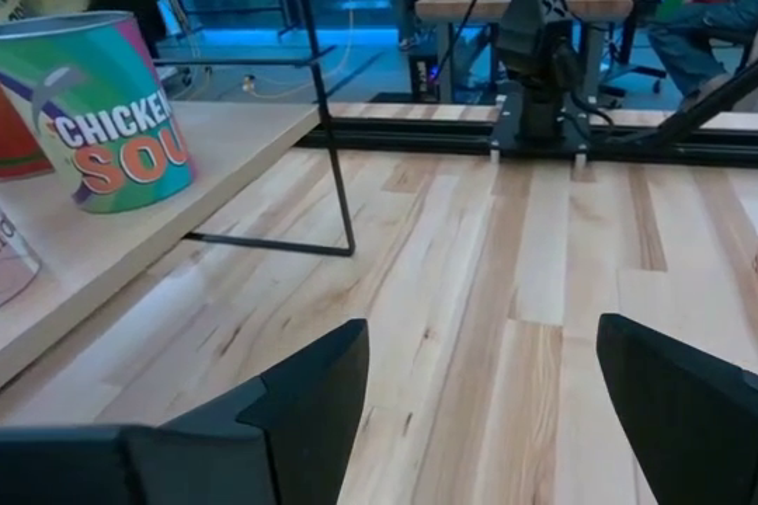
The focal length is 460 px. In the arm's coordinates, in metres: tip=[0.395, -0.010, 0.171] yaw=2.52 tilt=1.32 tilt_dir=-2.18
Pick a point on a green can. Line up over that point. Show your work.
Green can: at (72, 63)
Spot straight below the gripper: below the image
Error right in the image: about -0.170 m
Error up in the image: about 0.131 m
Image right, in the arm's axes = (cos(yaw), sin(yaw)) = (cos(2.52), sin(2.52)) = (-0.813, 0.582)
Image up, in the arm's axes = (-sin(yaw), cos(yaw)) = (-0.582, -0.813)
Move = error right * image right + error up * image up = -0.170 * (-0.813, 0.582) + 0.131 * (-0.582, -0.813) = (0.062, -0.205) m
Target = tip + move = (0.395, -0.010) + (0.062, -0.205) = (0.457, -0.215) m
Distance to move = sqrt(0.062^2 + (-0.205)^2) = 0.214 m
Lined up to begin with (within 0.02 m)? 0.214 >= 0.02, so no
